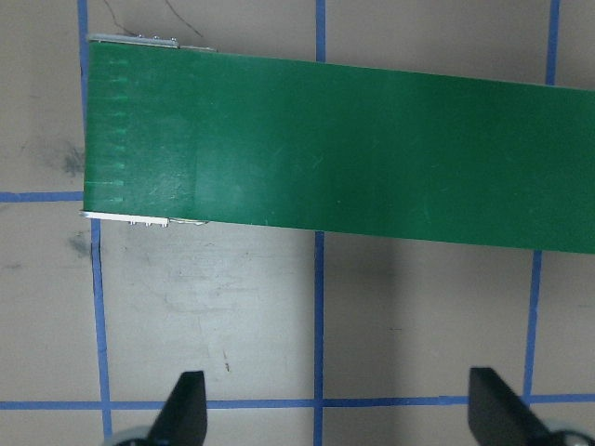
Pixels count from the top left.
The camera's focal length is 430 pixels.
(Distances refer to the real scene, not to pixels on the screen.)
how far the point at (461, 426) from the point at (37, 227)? About 53.0 cm
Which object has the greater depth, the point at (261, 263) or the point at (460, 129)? The point at (261, 263)
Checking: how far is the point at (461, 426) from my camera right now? About 50.4 cm
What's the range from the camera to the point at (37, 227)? About 46.4 cm
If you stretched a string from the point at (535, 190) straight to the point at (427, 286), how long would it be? About 15.1 cm
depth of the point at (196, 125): About 38.6 cm
